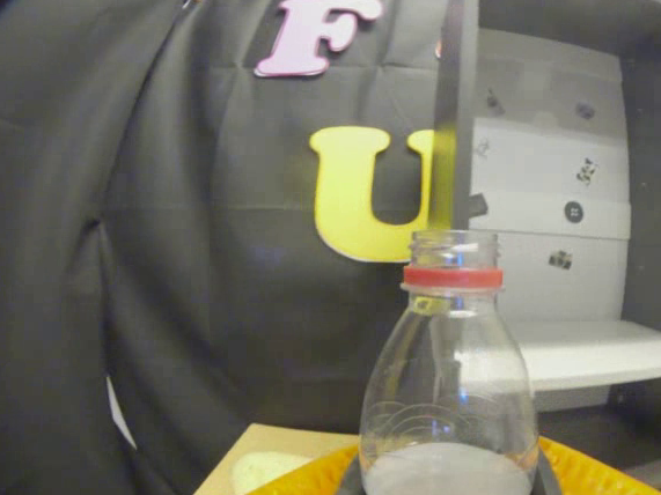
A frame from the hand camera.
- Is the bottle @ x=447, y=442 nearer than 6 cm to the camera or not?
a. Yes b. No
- b. No
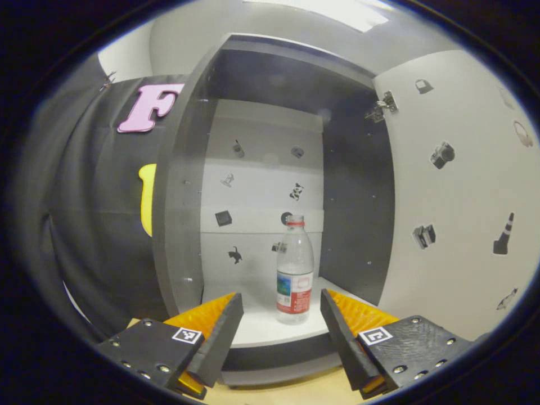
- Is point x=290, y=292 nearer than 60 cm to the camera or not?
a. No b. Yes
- b. Yes
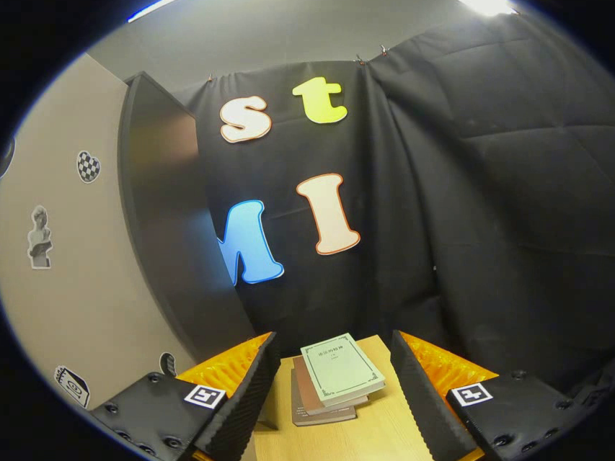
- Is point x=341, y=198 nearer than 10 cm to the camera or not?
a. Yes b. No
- b. No
